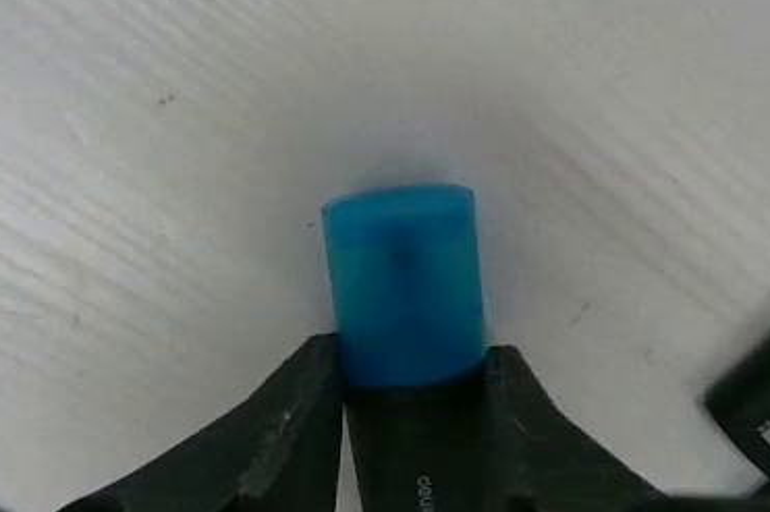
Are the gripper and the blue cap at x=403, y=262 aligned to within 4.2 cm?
Yes
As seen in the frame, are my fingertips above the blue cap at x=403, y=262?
No
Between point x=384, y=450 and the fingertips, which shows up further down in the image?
Point x=384, y=450
